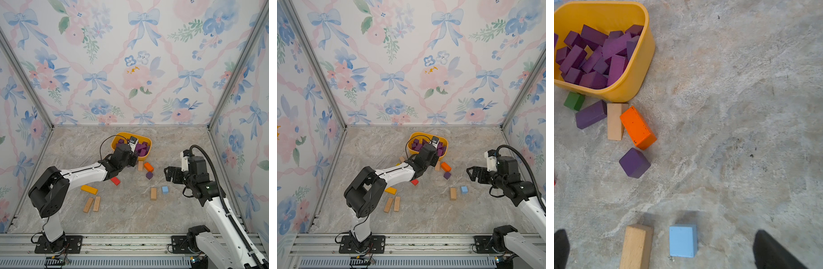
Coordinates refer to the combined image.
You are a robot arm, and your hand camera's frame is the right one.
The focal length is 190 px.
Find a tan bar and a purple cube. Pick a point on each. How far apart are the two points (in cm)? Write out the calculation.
Tan bar: at (614, 121), depth ≈ 34.7 cm
Purple cube: at (634, 162), depth ≈ 29.8 cm
Difference across the image ≈ 7.7 cm
Depth difference = 34.7 − 29.8 = 4.9 cm
Straight-line distance = √(difference across the image² + depth difference²) = √(7.7² + 4.9²) = 9.1 cm
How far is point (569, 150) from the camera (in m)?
0.38
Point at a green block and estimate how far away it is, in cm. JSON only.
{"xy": [573, 101], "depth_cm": 39.2}
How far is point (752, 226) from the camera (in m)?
0.25
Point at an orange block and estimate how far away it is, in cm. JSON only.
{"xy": [637, 127], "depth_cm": 31.1}
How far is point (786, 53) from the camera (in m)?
0.30
